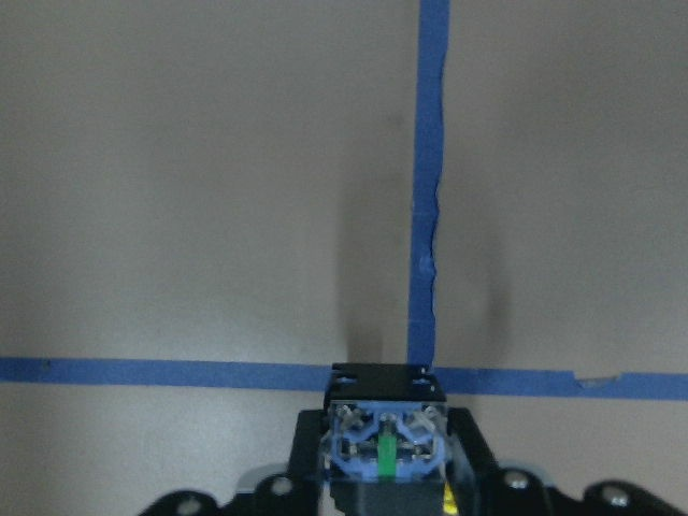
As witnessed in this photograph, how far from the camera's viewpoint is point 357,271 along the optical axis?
0.575ft

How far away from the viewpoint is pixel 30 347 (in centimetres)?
18.6

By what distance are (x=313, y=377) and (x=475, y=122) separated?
0.105 metres

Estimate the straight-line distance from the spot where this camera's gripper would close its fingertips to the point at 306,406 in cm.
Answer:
3.5

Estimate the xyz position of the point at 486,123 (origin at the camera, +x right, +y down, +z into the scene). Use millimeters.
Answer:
(47, -45, 167)

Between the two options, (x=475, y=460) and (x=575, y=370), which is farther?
(x=575, y=370)

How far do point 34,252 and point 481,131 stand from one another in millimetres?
163

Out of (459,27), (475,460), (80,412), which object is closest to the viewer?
(475,460)

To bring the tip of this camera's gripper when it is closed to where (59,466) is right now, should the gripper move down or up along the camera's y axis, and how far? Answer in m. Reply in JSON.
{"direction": "down", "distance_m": 0.023}

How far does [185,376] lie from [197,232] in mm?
53

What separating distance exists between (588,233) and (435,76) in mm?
74

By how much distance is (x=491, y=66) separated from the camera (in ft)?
0.540

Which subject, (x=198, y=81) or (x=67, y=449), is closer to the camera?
(x=198, y=81)

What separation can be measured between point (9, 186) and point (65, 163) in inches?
0.90

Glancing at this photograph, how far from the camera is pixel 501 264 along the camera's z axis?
0.173 metres

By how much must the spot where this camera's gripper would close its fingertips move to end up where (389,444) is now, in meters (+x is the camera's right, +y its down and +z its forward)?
(0.000, -0.007, -0.025)

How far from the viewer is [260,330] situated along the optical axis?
0.590 feet

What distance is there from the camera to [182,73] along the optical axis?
17.0 centimetres

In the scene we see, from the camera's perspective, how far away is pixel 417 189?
0.171 meters

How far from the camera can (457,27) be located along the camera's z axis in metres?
0.164

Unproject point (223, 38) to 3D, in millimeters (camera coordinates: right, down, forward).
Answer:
(-41, -74, 167)

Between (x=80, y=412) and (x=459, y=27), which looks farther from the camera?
(x=80, y=412)

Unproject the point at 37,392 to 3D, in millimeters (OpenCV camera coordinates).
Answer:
(-117, 51, 188)

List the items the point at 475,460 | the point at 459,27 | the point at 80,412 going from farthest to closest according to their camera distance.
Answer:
the point at 80,412 → the point at 459,27 → the point at 475,460

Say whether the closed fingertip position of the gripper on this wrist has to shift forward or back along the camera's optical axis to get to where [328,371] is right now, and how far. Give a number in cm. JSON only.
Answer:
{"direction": "forward", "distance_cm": 2.0}

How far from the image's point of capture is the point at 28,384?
0.188 meters

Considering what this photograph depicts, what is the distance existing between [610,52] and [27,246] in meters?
0.212
